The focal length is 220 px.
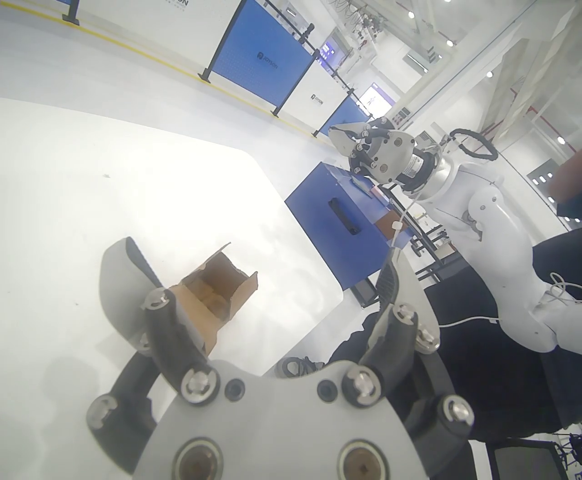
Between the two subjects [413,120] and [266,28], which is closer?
[266,28]

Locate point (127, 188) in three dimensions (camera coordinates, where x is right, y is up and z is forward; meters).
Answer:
(-0.279, 0.093, 0.382)

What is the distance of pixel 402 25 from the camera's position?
464.3cm

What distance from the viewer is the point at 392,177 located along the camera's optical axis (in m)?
0.316

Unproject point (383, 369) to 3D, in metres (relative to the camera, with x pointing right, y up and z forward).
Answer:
(0.031, -0.040, 0.065)

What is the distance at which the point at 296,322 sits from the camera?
449mm

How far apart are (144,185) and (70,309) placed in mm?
256

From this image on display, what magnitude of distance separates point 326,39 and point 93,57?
5113 millimetres

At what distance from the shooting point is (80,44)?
1683 millimetres

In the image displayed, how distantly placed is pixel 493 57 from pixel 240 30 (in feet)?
17.476

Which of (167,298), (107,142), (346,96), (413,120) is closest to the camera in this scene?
(167,298)

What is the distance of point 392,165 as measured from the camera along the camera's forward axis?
0.313 meters

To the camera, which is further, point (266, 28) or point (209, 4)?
point (266, 28)

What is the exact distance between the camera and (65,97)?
1291 millimetres

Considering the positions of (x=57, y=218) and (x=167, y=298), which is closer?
(x=167, y=298)

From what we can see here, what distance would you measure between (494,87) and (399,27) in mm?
2863

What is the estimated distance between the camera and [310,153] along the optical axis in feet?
12.928

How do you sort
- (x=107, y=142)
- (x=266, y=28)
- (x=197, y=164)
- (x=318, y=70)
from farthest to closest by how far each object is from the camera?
(x=318, y=70) → (x=266, y=28) → (x=197, y=164) → (x=107, y=142)

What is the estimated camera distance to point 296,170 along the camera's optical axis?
3041 mm

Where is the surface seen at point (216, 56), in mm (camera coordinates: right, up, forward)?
(-857, 2382, 2704)

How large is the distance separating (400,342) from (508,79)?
8310 millimetres

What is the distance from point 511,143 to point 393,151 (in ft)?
28.422

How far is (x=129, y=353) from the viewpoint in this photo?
24.9 centimetres
